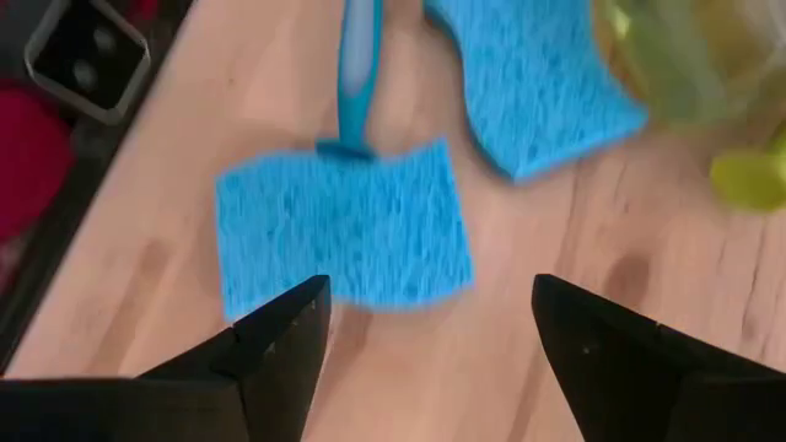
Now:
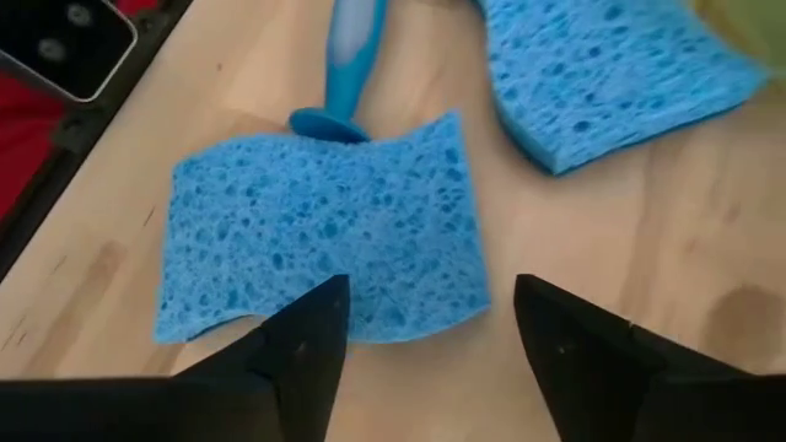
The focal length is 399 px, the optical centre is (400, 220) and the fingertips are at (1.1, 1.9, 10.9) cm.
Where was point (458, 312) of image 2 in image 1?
[454, 287]
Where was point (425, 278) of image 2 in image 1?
[429, 264]
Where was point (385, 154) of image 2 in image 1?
[392, 170]
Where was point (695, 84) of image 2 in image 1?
[606, 120]
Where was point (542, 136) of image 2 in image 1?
[507, 157]
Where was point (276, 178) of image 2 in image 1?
[307, 190]
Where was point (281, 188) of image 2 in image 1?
[313, 198]
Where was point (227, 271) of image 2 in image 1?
[279, 264]
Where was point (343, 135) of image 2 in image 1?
[357, 155]
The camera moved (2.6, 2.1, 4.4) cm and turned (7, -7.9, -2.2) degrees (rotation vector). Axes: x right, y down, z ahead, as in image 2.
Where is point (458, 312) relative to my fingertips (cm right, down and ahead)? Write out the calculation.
Match in image 1: (454, 287)
Lens distortion: small
Without the rotation = (454, 287) rotated by (-7, 7.9, 2.2) degrees = (510, 345)
Shift in x = 510 − 458 = 52 px
Pixels from centre = 510 − 400 = 110 px
Depth = (focal length × move right − pixels from centre × move ahead) / shift = (399 × 2.6 − 110 × 4.4) / 52 = (1037.4 − 484) / 52 = 553.4 / 52 = 10.6 cm
Right of the camera = (x − centre x) × depth / focal length = (458 − 400) × 10.6 / 399 = 1.5 cm
Down from the camera = (y − centre y) × depth / focal length = (312 − 220) × 10.6 / 399 = 2.4 cm
Offset = (right, down, depth) − fingertips = (1.5, 2.4, 10.6) − (1.1, 1.9, 10.9) = (0.4, 0.5, -0.3) cm
Between the fingers? yes
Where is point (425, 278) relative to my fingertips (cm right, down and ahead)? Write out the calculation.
Match in image 1: (429, 264)
Lens distortion: small
Without the rotation = (429, 264) rotated by (-7, 7.9, 2.2) degrees = (484, 318)
Shift in x = 484 − 425 = 59 px
Pixels from centre = 484 − 400 = 84 px
Depth = (focal length × move right − pixels from centre × move ahead) / shift = (399 × 2.6 − 84 × 4.4) / 59 = (1037.4 − 369.6) / 59 = 667.8 / 59 = 11.3 cm
Right of the camera = (x − centre x) × depth / focal length = (425 − 400) × 11.3 / 399 = 0.7 cm
Down from the camera = (y − centre y) × depth / focal length = (278 − 220) × 11.3 / 399 = 1.6 cm
Offset = (right, down, depth) − fingertips = (0.7, 1.6, 11.3) − (1.1, 1.9, 10.9) = (-0.4, -0.3, 0.4) cm
Between the fingers? maybe
